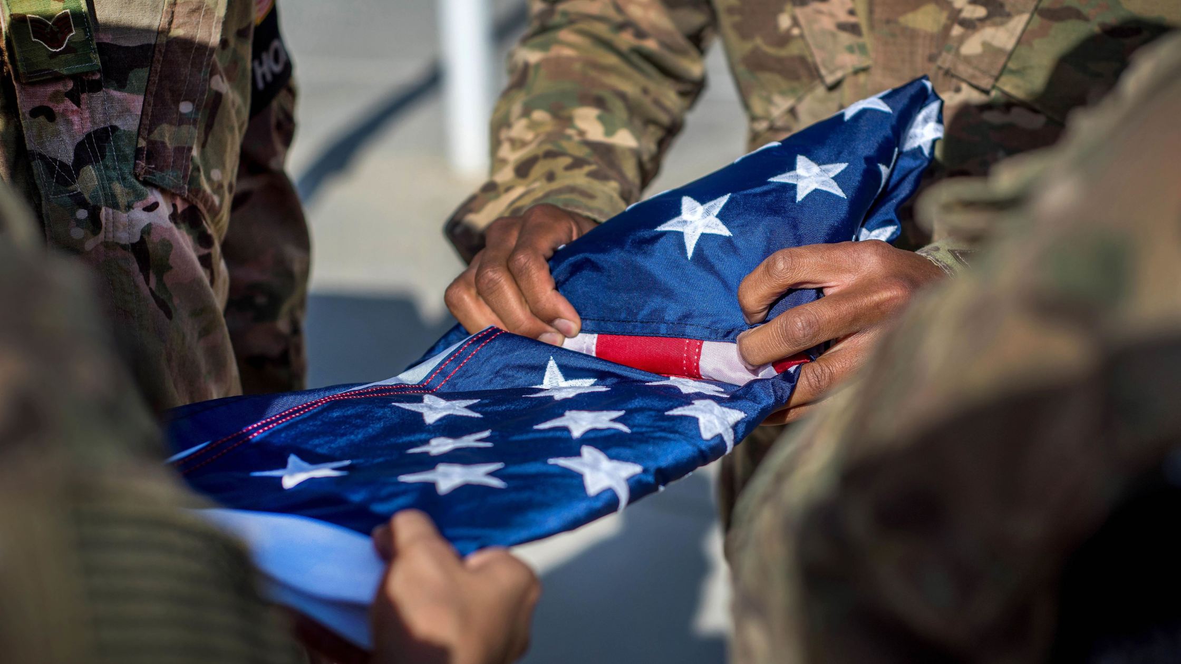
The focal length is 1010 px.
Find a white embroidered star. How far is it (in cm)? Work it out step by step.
Pixel: (457, 476)
Edge pixels: (398, 479), (503, 480)
Size in the image = sqrt((503 - 398)^2 + (480 - 479)^2) = 105 px
True size ≈ 5.2 cm
Distance = focal length * true size / size in the image = 1010 * 5.2 / 105 = 50.0 cm
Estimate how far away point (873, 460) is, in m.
0.327
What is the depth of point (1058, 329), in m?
0.302
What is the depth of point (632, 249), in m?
0.684
